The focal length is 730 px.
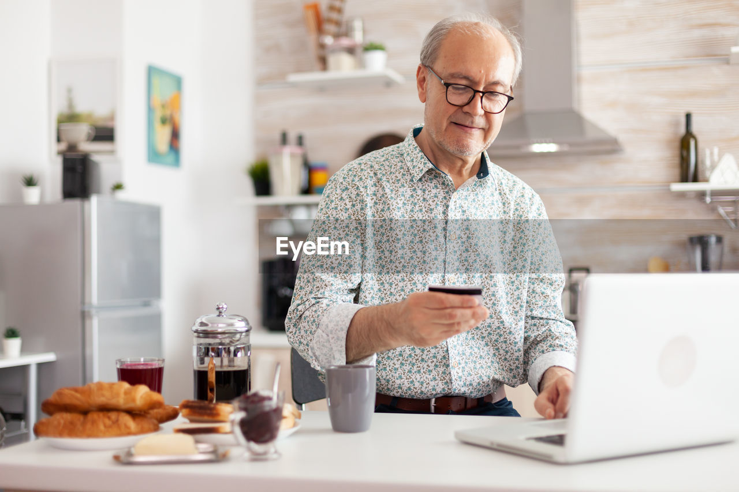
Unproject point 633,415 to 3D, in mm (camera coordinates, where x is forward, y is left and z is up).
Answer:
(921, -333, -214)

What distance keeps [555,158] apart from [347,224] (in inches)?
89.4

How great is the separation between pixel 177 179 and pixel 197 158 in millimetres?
245

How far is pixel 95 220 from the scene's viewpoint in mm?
3012

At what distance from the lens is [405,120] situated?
12.6ft

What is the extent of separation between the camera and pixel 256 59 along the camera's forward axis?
4.05 metres

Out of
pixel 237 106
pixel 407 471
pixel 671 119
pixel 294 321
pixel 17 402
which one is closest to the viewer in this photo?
pixel 407 471

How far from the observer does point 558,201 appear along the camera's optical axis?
11.8 ft

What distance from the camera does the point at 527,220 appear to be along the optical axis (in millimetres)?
1718

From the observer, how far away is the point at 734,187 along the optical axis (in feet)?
10.6

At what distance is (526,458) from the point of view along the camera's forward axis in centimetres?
94

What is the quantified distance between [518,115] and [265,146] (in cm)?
137

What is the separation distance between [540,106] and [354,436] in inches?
106

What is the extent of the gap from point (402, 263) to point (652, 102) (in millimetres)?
2356

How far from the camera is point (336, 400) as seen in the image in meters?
1.10

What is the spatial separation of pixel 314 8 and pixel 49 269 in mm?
1857

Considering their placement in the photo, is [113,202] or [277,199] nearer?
[113,202]

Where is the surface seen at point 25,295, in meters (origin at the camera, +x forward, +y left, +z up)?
(3.05, 1.44, -0.21)

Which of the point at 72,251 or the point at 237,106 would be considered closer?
the point at 72,251

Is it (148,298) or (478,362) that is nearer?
(478,362)

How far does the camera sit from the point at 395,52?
387 centimetres

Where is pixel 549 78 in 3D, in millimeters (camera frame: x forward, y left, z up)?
(3447, -852, 793)

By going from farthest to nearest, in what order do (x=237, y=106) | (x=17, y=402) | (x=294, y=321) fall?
(x=237, y=106)
(x=17, y=402)
(x=294, y=321)
